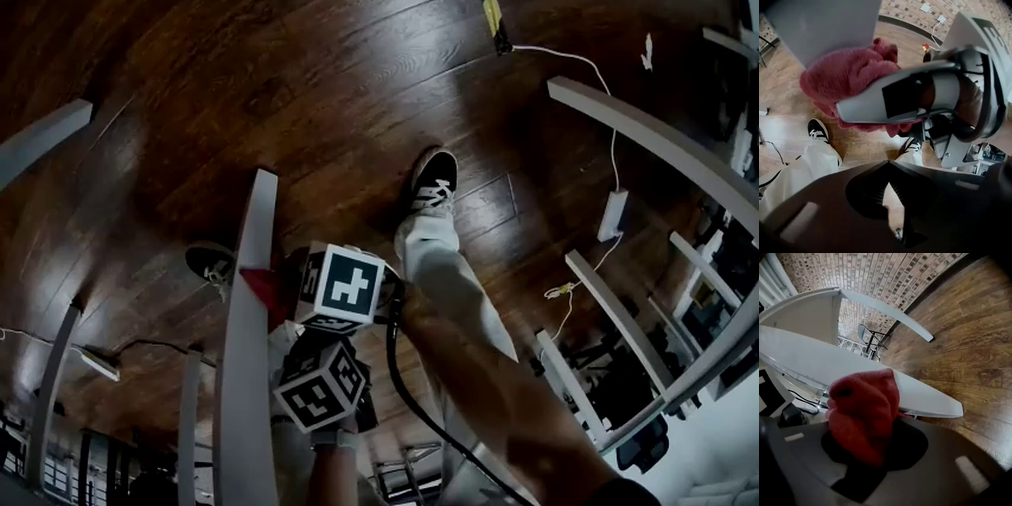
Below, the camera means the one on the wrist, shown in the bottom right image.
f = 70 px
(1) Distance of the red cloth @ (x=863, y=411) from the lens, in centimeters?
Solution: 6.2 centimeters.
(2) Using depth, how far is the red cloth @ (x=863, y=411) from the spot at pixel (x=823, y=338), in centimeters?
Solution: 66.8 centimeters.
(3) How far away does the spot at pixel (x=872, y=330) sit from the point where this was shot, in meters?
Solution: 1.701 meters.
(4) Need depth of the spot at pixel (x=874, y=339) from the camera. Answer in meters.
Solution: 2.083 meters.
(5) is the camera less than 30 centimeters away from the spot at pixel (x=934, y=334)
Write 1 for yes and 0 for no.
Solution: 0
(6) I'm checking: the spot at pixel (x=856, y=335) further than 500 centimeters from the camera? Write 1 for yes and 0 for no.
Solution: 0
